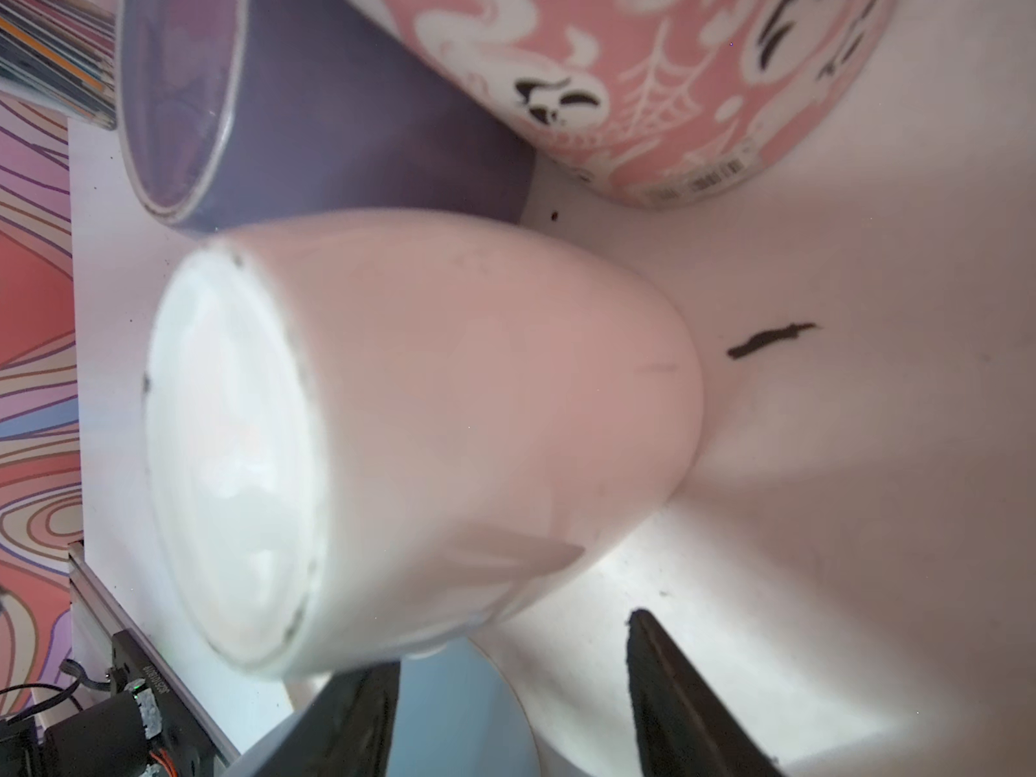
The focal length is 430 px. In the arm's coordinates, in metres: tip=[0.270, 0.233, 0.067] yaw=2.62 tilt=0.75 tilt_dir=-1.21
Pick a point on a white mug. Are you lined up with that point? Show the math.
White mug: pixel (320, 395)
Going straight down, the gripper lands at: (595, 556)
Gap right in the picture ≈ 0.013 m (measured in the arm's xy plane; from this camera angle, the point appears left of the landing spot)
Gap up in the picture ≈ 0.050 m
Picture right, in the arm's axes = (cos(yaw), sin(yaw)) = (cos(2.62), sin(2.62)) = (-0.867, 0.498)
Picture up, in the arm's axes = (-sin(yaw), cos(yaw)) = (-0.498, -0.867)
Move = gap right × picture right + gap up × picture up = 0.013 × (-0.867, 0.498) + 0.050 × (-0.498, -0.867) = (-0.036, -0.037) m
New position = tip + move = (0.270, 0.233) + (-0.036, -0.037) = (0.234, 0.196) m
Length of the move = √((-0.036)² + (-0.037)²) = 0.052 m
Lined up (within 0.02 m)? 0.052 ≥ 0.02, so no
